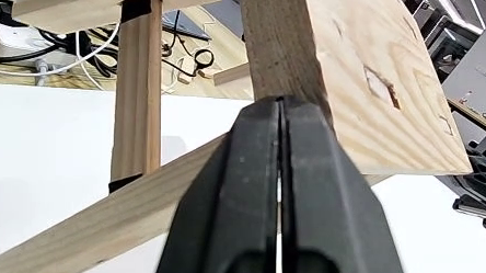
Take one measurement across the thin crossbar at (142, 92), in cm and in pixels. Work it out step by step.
Real size: about 2.4 cm
Endpoints: (117, 91), (160, 93)
Apparent size = sqrt((160 - 117)^2 + (93 - 91)^2) = 43 px
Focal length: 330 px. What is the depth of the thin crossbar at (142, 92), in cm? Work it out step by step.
Depth = focal length * real size / apparent size = 330 * 2.4 / 43 = 18.4 cm
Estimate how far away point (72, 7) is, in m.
0.22
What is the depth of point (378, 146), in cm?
11.4
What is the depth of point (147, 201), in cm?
13.2
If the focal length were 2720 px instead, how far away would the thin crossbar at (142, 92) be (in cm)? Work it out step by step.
Depth = focal length * real size / apparent size = 2720 * 2.4 / 43 = 151.8 cm
